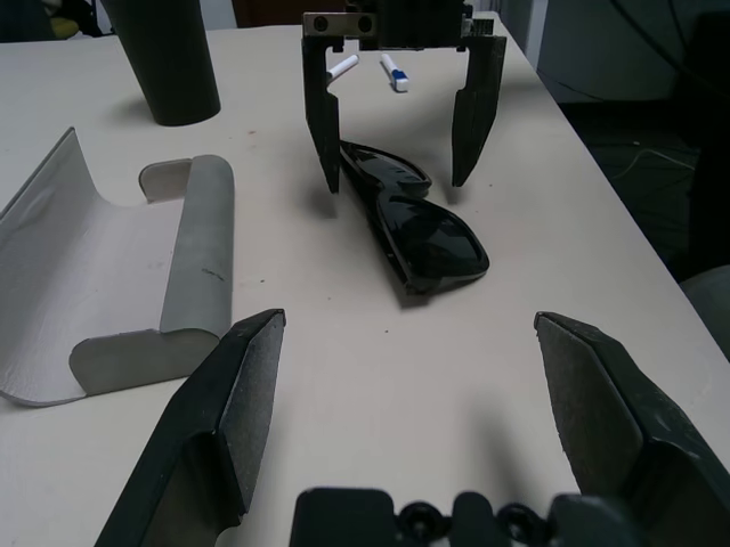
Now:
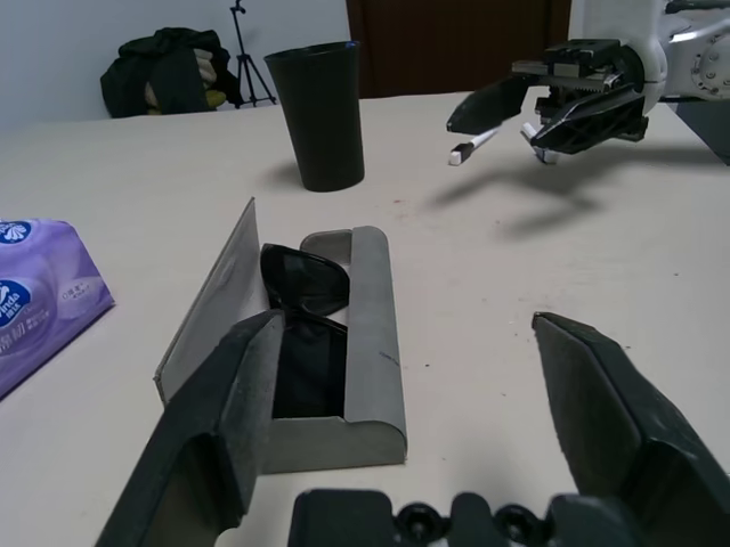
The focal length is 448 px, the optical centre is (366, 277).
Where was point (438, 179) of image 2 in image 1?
[295, 110]
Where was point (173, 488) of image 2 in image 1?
on the gripper
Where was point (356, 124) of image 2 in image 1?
[204, 51]
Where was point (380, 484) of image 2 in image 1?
hidden
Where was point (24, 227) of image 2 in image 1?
out of view
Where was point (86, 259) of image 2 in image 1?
out of view
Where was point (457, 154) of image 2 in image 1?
hidden
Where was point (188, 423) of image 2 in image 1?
on the gripper
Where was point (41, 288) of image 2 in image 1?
out of view
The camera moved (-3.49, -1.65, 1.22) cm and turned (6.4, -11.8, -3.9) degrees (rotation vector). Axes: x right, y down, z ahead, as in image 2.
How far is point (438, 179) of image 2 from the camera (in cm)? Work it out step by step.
Match in image 1: (295, 110)
Lens distortion: small
Corrected for the turn = (295, 110) rotated by (-6.4, 11.8, 3.9) degrees = (398, 165)
Shift in x = 398 - 438 = -40 px
Pixels from centre = 398 - 366 = 32 px
Depth = (focal length * move right - pixels from centre * move ahead) / shift = (448 * (-3.49) - 32 * 1.22) / (-40) = (-1563.52 - 39.04) / (-40) = -1602.56 / (-40) = 40.1 cm
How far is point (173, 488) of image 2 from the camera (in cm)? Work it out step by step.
Match in image 1: it moves with the camera, so can't triangulate
Depth by eye: about 6.7 cm
